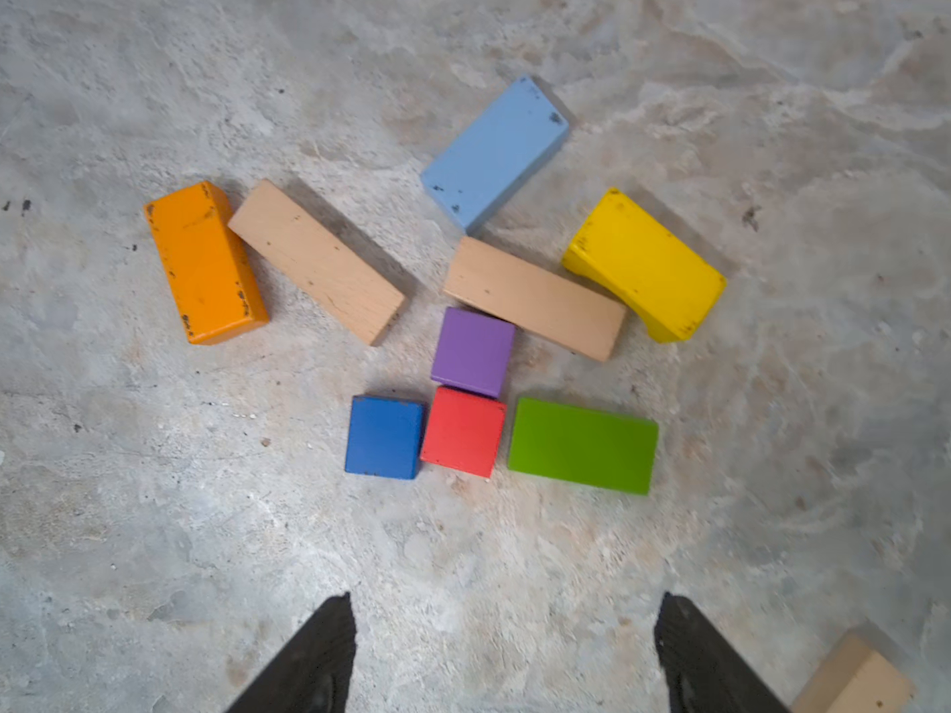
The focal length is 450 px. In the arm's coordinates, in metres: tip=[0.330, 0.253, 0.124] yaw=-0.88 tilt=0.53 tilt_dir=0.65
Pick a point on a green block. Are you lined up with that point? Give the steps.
Green block: pixel (577, 445)
Spot straight below the gripper: (493, 503)
Error right in the image ≈ 0.035 m
Error up in the image ≈ 0.025 m
Image right, in the arm's axes = (cos(yaw), sin(yaw)) = (cos(-0.88), sin(-0.88)) = (0.637, -0.771)
Image up, in the arm's axes = (-sin(yaw), cos(yaw)) = (0.771, 0.637)
Move = error right · image right + error up · image up = 0.035 · (0.637, -0.771) + 0.025 · (0.771, 0.637) = (0.042, -0.011) m
Goal = tip + move = (0.330, 0.253) + (0.042, -0.011) = (0.372, 0.242) m
Length of the move = √(0.042² + (-0.011)²) = 0.043 m
Lined up (within 0.02 m)? 0.043 ≥ 0.02, so no
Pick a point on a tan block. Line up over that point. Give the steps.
Tan block: pixel (273, 224)
Spot straight below the gripper: (493, 503)
Error right in the image ≈ -0.091 m
Error up in the image ≈ 0.111 m
Image right, in the arm's axes = (cos(yaw), sin(yaw)) = (cos(-0.88), sin(-0.88)) = (0.637, -0.771)
Image up, in the arm's axes = (-sin(yaw), cos(yaw)) = (0.771, 0.637)
Move = error right · image right + error up · image up = -0.091 · (0.637, -0.771) + 0.111 · (0.771, 0.637) = (0.028, 0.141) m
Goal = tip + move = (0.330, 0.253) + (0.028, 0.141) = (0.358, 0.394) m
Length of the move = √(0.028² + 0.141²) = 0.144 m
Lined up to begin with (within 0.02 m)? 0.144 ≥ 0.02, so no
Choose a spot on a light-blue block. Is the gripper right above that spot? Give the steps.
Light-blue block: pixel (510, 141)
Spot straight below the gripper: (493, 503)
Error right in the image ≈ 0.006 m
Error up in the image ≈ 0.144 m
Image right, in the arm's axes = (cos(yaw), sin(yaw)) = (cos(-0.88), sin(-0.88)) = (0.637, -0.771)
Image up, in the arm's axes = (-sin(yaw), cos(yaw)) = (0.771, 0.637)
Move = error right · image right + error up · image up = 0.006 · (0.637, -0.771) + 0.144 · (0.771, 0.637) = (0.115, 0.087) m
Goal = tip + move = (0.330, 0.253) + (0.115, 0.087) = (0.445, 0.340) m
Length of the move = √(0.115² + 0.087²) = 0.144 m
Lined up (within 0.02 m)? 0.144 ≥ 0.02, so no
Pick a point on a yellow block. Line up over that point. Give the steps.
Yellow block: pixel (626, 252)
Spot straight below the gripper: (493, 503)
Error right in the image ≈ 0.051 m
Error up in the image ≈ 0.096 m
Image right, in the arm's axes = (cos(yaw), sin(yaw)) = (cos(-0.88), sin(-0.88)) = (0.637, -0.771)
Image up, in the arm's axes = (-sin(yaw), cos(yaw)) = (0.771, 0.637)
Move = error right · image right + error up · image up = 0.051 · (0.637, -0.771) + 0.096 · (0.771, 0.637) = (0.107, 0.022) m
Goal = tip + move = (0.330, 0.253) + (0.107, 0.022) = (0.437, 0.275) m
Length of the move = √(0.107² + 0.022²) = 0.109 m
Lined up to begin with (within 0.02 m)? 0.109 ≥ 0.02, so no
